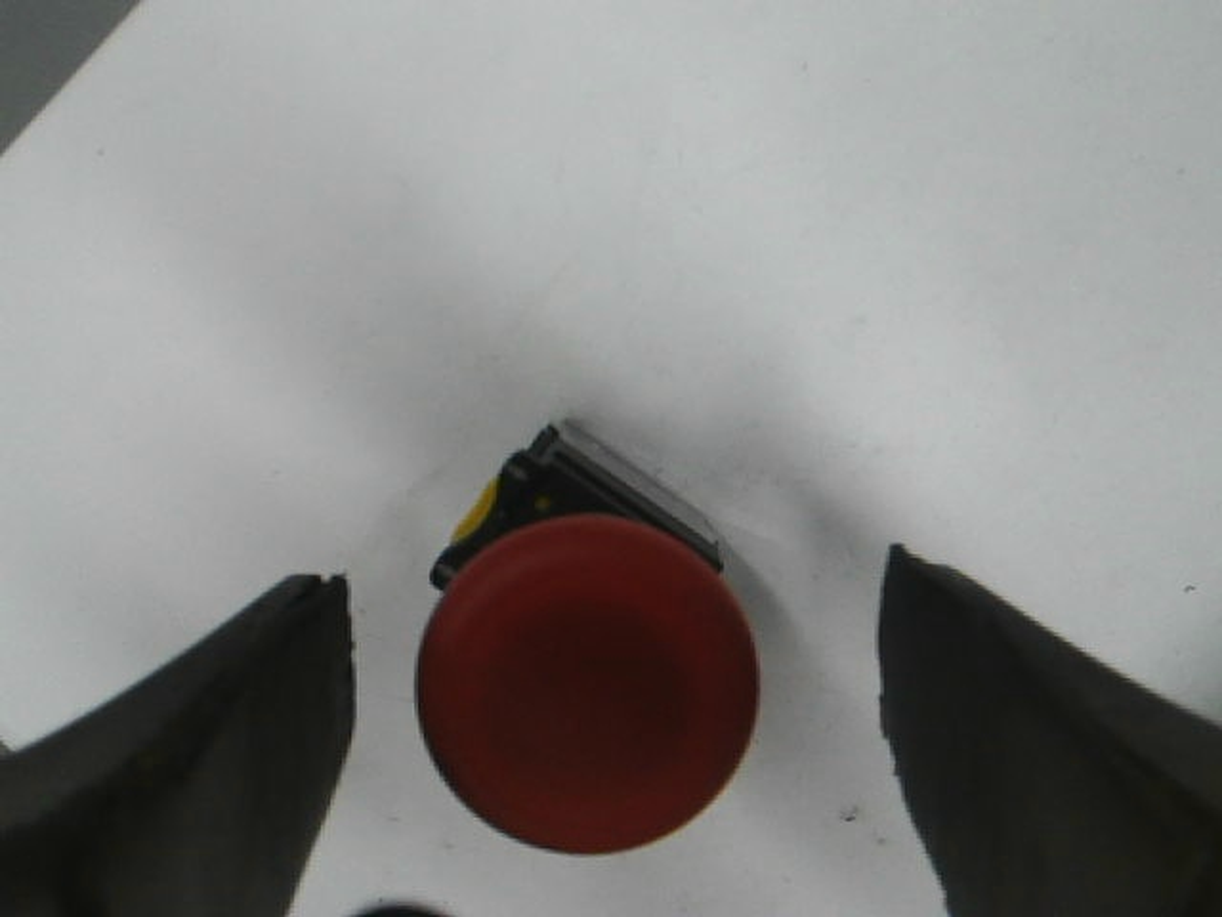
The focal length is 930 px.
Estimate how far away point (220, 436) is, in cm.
17.7
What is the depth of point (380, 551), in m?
0.181
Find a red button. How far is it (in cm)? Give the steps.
Pixel: (587, 677)
Endpoints: (417, 684), (757, 684)
Apparent size = 757 - 417 = 340 px
True size ≈ 3.9 cm
Distance = focal length × true size / apparent size = 930 × 3.9 / 340 = 10.7 cm
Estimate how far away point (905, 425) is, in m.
0.179
